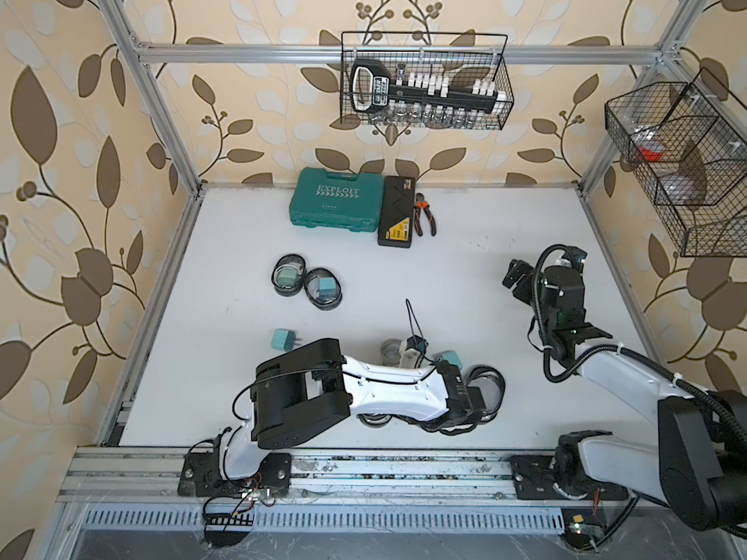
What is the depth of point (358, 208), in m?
1.118
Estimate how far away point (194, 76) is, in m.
0.999
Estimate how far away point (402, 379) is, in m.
0.541
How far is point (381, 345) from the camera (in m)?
0.911
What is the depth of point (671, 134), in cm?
88.0
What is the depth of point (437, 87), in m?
0.834
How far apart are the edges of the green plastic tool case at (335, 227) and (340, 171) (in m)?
0.196
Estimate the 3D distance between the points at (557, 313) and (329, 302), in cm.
49.1
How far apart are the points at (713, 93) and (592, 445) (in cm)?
71.2
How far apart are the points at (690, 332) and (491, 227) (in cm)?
48.4
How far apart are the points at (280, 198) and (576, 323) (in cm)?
83.3
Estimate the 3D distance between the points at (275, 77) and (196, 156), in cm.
36.7
